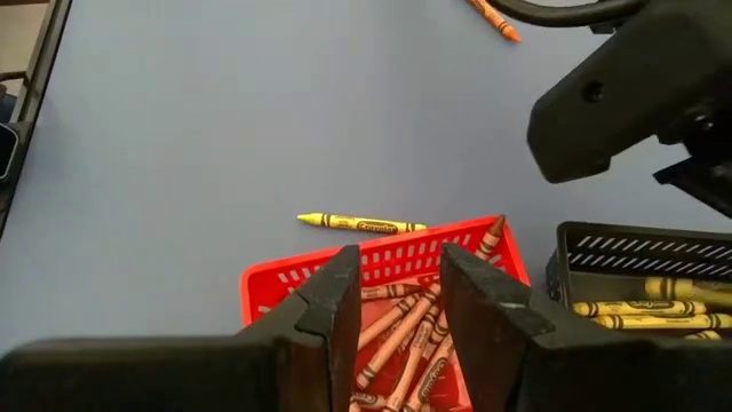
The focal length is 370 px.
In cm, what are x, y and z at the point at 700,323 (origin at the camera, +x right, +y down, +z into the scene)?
(21.0, 7.3, 23.1)

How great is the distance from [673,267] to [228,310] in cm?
29.1

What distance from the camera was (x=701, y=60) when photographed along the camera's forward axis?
8.1cm

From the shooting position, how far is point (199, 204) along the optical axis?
28.3 cm

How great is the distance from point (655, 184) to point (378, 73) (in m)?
0.24

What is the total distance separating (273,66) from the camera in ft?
1.10

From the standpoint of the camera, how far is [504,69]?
1.076ft

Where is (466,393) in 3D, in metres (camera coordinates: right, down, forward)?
(0.062, 0.114, 0.226)

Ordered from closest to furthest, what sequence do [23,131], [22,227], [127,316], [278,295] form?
[278,295], [127,316], [22,227], [23,131]

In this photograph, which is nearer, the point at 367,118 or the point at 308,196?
the point at 308,196

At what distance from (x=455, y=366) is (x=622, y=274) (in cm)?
13.1

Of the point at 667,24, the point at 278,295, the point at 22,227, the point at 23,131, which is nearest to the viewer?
the point at 667,24

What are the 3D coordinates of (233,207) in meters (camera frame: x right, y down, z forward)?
(-0.098, 0.001, 0.281)

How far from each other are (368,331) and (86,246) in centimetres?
21.6

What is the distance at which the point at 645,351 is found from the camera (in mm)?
39

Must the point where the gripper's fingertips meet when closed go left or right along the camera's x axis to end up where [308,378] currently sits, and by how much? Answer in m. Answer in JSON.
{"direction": "left", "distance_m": 0.018}

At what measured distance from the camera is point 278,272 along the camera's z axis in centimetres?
21.0

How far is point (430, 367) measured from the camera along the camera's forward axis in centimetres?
22.1

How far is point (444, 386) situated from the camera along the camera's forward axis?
22.8 cm

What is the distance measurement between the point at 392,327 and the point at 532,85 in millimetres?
236

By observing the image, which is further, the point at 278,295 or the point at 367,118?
the point at 367,118

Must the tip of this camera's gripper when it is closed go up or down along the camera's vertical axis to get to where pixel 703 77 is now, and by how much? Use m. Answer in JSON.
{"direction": "up", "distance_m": 0.047}

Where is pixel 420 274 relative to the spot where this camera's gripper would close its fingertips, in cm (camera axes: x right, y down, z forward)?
(2.8, 2.8, 14.4)

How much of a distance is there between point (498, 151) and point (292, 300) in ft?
0.86

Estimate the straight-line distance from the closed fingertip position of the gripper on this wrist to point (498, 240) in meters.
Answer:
0.12

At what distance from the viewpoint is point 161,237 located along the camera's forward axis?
0.897 feet
